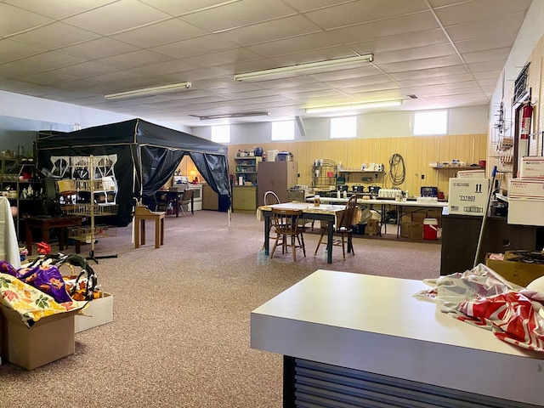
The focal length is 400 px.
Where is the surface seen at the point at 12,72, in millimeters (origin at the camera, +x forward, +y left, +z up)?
(6582, 4245, 2147)

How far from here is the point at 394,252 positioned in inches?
258

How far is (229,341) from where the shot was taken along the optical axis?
3.07 meters

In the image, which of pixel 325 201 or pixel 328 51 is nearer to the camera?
pixel 328 51

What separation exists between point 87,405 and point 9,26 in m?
4.32

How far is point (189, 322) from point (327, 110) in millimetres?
7364

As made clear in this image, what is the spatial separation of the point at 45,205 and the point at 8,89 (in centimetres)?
301

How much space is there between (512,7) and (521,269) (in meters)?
3.01

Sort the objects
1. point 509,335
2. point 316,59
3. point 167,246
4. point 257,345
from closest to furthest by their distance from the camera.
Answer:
point 509,335 < point 257,345 < point 316,59 < point 167,246

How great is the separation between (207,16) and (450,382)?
4134 mm

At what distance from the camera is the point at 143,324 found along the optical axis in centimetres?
339

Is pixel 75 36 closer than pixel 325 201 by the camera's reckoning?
Yes

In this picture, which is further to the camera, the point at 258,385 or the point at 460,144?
the point at 460,144

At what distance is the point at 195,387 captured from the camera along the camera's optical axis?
7.91 feet

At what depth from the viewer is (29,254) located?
5949 mm

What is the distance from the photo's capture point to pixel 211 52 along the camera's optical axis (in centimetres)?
541

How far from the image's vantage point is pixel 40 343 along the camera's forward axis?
2615 millimetres

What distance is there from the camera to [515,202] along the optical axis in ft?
9.25

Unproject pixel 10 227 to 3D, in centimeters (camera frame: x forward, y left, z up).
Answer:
(345, 224, -20)

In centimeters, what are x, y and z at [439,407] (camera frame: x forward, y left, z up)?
(113, -47, -57)

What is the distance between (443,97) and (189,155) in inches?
208

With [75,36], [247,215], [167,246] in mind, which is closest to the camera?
[75,36]

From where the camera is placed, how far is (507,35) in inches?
185
